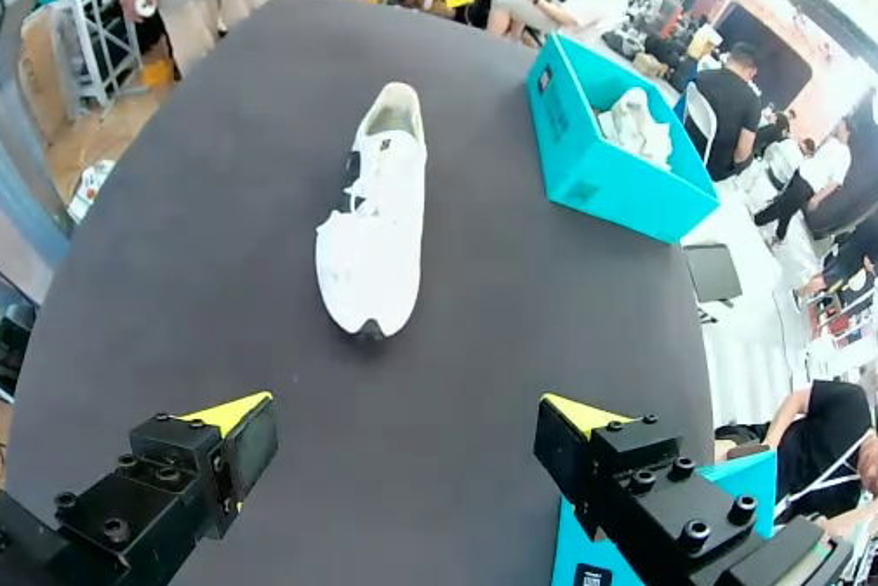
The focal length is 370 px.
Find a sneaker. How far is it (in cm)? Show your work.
Position in the image: (374, 213)
Endpoints: (337, 207), (422, 211)
Apparent size = sqrt((422 - 337)^2 + (211 - 207)^2) = 85 px
Actual size: about 8.8 cm
Distance from the camera = focal length * actual size / apparent size = 370 * 8.8 / 85 = 38.3 cm
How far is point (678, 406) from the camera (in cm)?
40.6
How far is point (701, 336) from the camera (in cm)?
48.1
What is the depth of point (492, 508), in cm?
30.5
